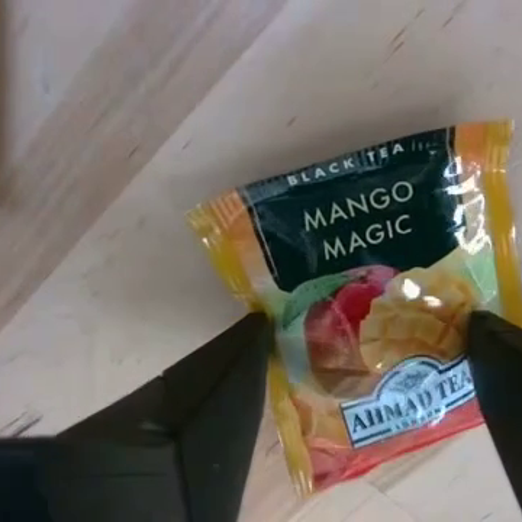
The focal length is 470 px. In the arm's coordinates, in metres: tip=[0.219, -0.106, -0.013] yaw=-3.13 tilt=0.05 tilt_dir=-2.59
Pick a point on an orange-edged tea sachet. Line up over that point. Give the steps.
Orange-edged tea sachet: pixel (366, 290)
Spot straight below the gripper: (377, 337)
Gap right in the picture ≈ -0.004 m
Gap up in the picture ≈ 0.016 m
Picture right, in the arm's axes = (cos(yaw), sin(yaw)) = (cos(-3.13), sin(-3.13)) = (-1.000, -0.012)
Picture up, in the arm's axes = (-sin(yaw), cos(yaw)) = (0.012, -1.000)
Move = gap right * picture right + gap up * picture up = -0.004 * (-1.000, -0.012) + 0.016 * (0.012, -1.000) = (0.004, -0.016) m
Goal = tip + move = (0.219, -0.106) + (0.004, -0.016) = (0.223, -0.122) m
Distance to move = sqrt(0.004^2 + (-0.016)^2) = 0.016 m
Already lined up (within 0.02 m)? 0.016 < 0.02, so yes
